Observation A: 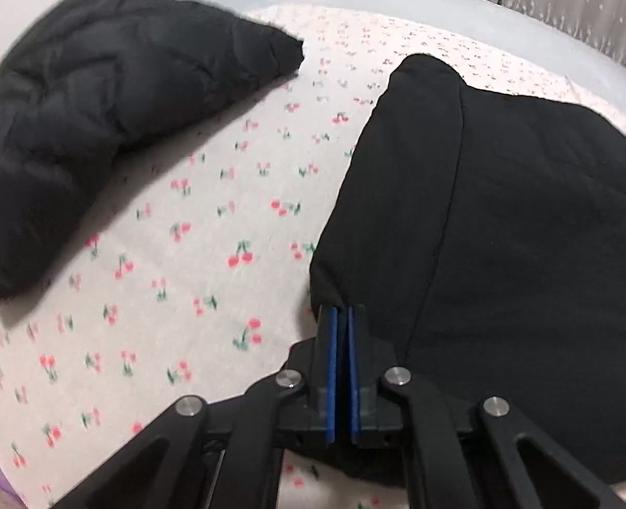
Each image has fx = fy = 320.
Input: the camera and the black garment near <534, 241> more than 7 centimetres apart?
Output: Yes
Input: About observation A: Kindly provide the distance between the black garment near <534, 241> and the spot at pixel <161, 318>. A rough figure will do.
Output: ~23 centimetres
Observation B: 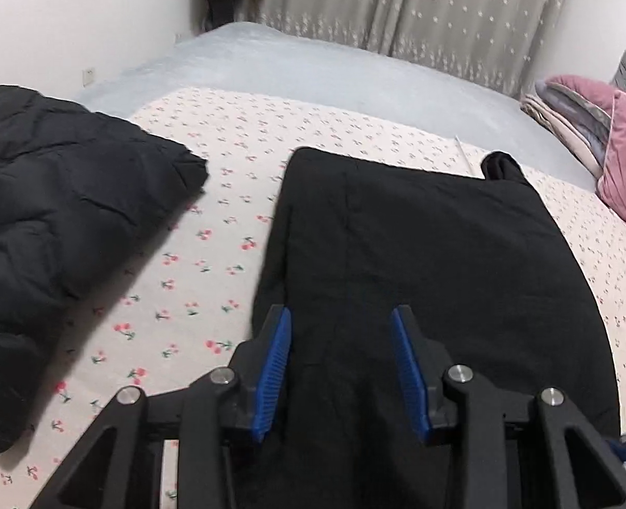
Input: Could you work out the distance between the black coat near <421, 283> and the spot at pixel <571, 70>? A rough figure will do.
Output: ~266 centimetres
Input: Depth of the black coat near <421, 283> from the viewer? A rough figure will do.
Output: ~21 centimetres
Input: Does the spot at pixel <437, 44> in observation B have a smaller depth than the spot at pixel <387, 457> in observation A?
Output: No
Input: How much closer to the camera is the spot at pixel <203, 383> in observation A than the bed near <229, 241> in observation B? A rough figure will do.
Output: 16 centimetres
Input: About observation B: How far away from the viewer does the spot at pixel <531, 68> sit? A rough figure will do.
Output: ~183 centimetres
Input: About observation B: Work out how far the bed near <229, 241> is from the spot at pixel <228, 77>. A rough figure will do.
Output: ~56 centimetres
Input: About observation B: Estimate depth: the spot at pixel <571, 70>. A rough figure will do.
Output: ~150 centimetres
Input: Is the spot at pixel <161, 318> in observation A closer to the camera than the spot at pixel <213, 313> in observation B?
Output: Yes
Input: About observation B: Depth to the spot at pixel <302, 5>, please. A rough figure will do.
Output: ~180 centimetres
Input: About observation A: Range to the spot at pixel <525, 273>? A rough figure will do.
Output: ~16 centimetres
